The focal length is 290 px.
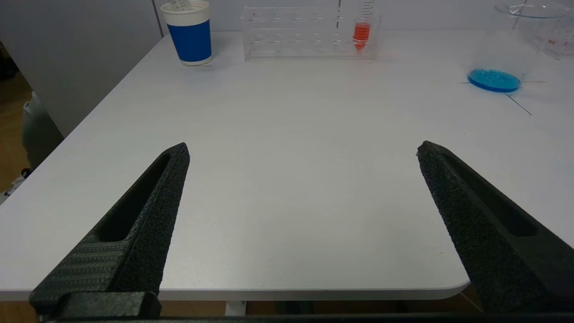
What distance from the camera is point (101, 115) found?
40.0 centimetres

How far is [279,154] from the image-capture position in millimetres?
330

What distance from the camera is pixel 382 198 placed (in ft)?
0.909

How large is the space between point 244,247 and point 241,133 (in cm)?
16.2

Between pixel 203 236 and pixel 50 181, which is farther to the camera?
pixel 50 181

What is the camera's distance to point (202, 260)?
0.766 feet

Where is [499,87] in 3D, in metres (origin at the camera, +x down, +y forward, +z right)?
(-0.105, 0.418, 0.315)

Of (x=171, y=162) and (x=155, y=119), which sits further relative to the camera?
(x=155, y=119)

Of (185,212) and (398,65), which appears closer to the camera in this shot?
(185,212)

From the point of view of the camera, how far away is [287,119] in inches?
15.07

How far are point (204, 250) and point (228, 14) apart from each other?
1.879 ft

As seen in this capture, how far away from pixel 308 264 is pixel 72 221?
219 millimetres

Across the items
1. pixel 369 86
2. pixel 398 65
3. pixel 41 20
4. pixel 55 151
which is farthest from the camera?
pixel 41 20

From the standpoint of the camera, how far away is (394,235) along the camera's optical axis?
0.808 ft

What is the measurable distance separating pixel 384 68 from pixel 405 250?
0.358 metres

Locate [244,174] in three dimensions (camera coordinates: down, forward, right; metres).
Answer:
(0.016, 0.306, -0.042)

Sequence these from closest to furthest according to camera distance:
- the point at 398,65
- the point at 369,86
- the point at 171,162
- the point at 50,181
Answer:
1. the point at 171,162
2. the point at 50,181
3. the point at 369,86
4. the point at 398,65

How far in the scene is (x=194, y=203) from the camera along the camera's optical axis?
278 mm

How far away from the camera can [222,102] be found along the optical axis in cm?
41.9

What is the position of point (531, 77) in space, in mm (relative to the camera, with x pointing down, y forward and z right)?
(-130, 458, 396)

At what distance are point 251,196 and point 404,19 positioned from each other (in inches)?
23.05

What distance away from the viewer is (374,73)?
19.03 inches

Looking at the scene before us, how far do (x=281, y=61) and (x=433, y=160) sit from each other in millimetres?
462
